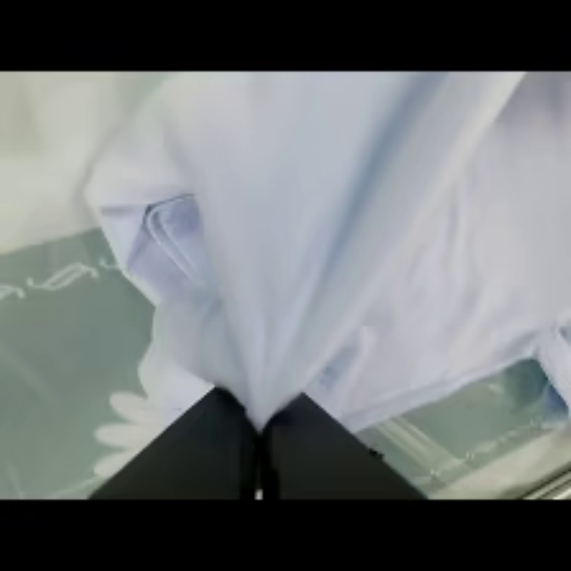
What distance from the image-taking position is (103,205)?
0.960 ft

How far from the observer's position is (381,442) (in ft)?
1.386

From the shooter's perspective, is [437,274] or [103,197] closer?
[103,197]

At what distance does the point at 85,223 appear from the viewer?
0.291 metres

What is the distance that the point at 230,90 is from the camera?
0.301 metres

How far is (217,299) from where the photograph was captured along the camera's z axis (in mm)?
331

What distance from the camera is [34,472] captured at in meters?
0.311

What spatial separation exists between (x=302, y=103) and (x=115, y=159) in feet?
0.334

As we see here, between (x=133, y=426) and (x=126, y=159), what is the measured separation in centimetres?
14.1

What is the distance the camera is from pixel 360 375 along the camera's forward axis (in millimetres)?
395

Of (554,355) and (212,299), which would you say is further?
(554,355)

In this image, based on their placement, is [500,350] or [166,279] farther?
[500,350]

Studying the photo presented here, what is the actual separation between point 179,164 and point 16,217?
80 millimetres

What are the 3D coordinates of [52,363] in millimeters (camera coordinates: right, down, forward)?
(-105, 33, 300)

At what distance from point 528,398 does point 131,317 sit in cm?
33.5

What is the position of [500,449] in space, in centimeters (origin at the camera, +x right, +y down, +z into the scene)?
(18.8, 12.4, 48.9)

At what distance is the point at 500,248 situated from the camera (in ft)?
1.385

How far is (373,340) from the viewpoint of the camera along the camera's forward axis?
1.274ft

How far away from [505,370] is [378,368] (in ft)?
0.416

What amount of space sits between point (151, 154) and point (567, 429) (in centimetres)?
42.9

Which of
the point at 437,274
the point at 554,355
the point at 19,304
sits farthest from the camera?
the point at 554,355

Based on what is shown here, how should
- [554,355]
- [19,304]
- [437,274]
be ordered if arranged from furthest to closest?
[554,355] → [437,274] → [19,304]

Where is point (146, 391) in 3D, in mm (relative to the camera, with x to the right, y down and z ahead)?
(-64, 51, 327)
